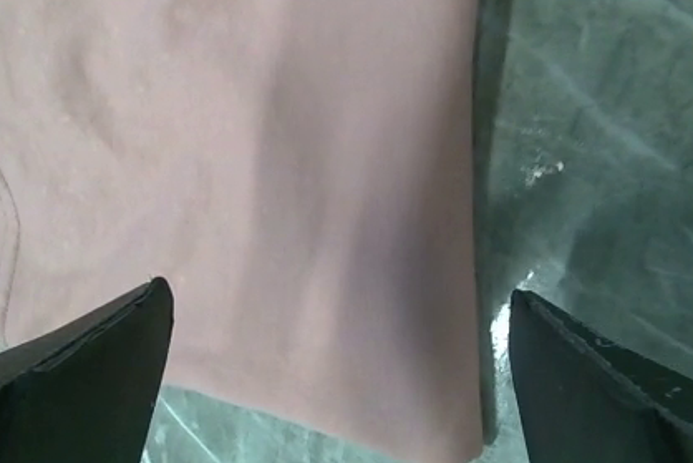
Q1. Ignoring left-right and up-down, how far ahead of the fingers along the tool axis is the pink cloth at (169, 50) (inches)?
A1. 3.3 inches

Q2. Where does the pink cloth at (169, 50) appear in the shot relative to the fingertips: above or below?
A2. above

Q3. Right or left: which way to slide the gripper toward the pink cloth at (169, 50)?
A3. left

